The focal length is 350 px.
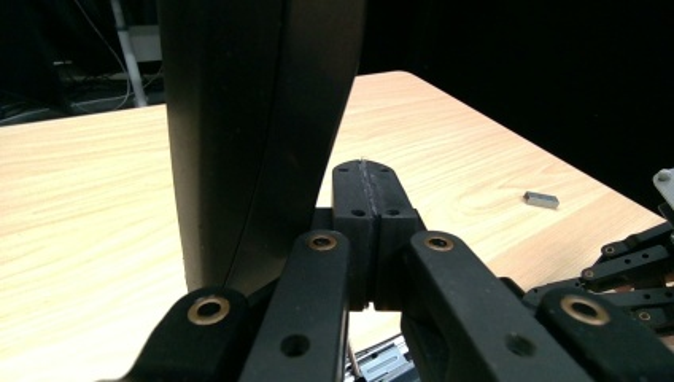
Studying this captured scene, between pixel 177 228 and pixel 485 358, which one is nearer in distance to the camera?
pixel 485 358

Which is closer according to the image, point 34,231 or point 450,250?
point 450,250

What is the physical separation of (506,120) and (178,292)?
111.1 centimetres

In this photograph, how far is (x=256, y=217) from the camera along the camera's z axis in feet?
0.27

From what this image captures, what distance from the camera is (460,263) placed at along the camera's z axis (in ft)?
0.23

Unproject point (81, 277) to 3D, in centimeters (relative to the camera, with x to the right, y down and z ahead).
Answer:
(-19.9, 6.7, 26.6)

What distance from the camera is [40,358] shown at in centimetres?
22.0

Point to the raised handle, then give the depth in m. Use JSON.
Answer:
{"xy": [255, 120], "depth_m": 0.069}

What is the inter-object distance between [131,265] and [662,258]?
0.38 meters

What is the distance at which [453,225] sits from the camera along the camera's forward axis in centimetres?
35.7

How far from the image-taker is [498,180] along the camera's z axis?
1.398ft

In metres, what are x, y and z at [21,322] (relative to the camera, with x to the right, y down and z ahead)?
(-0.217, 0.090, 0.236)

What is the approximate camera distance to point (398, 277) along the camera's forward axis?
0.09 meters

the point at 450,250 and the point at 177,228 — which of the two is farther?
the point at 177,228

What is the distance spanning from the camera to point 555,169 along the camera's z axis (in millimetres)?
462

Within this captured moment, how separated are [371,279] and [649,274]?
0.25 metres

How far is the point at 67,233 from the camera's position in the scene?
29.7cm

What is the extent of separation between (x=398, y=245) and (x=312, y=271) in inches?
1.07
